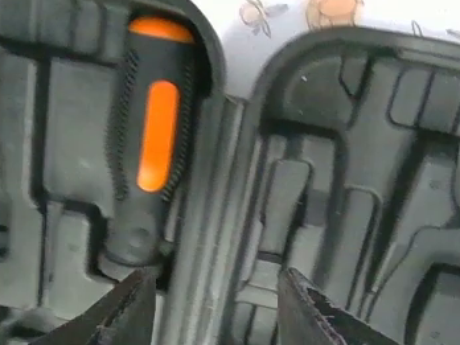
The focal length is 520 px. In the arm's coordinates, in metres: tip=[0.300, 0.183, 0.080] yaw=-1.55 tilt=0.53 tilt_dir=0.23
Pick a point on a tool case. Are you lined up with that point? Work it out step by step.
Tool case: pixel (446, 184)
Going straight down, the gripper lands at: (231, 222)
Error right in the picture ≈ 0.078 m
Error up in the picture ≈ 0.014 m
Picture right, in the arm's axes = (cos(yaw), sin(yaw)) = (cos(-1.55), sin(-1.55)) = (0.021, -1.000)
Picture up, in the arm's axes = (-sin(yaw), cos(yaw)) = (1.000, 0.021)
Move = error right × picture right + error up × picture up = 0.078 × (0.021, -1.000) + 0.014 × (1.000, 0.021) = (0.016, -0.078) m
Goal = tip + move = (0.300, 0.183) + (0.016, -0.078) = (0.316, 0.105) m
Length of the move = √(0.016² + (-0.078)²) = 0.080 m
Lined up (within 0.02 m)? 0.080 ≥ 0.02, so no
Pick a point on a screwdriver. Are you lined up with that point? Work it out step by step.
Screwdriver: pixel (152, 111)
Going straight down, the gripper lands at: (231, 222)
Error right in the picture ≈ -0.026 m
Error up in the picture ≈ 0.042 m
Picture right, in the arm's axes = (cos(yaw), sin(yaw)) = (cos(-1.55), sin(-1.55)) = (0.021, -1.000)
Picture up, in the arm's axes = (-sin(yaw), cos(yaw)) = (1.000, 0.021)
Move = error right × picture right + error up × picture up = -0.026 × (0.021, -1.000) + 0.042 × (1.000, 0.021) = (0.041, 0.027) m
Goal = tip + move = (0.300, 0.183) + (0.041, 0.027) = (0.341, 0.210) m
Length of the move = √(0.041² + 0.027²) = 0.049 m
Lined up (within 0.02 m)? 0.049 ≥ 0.02, so no
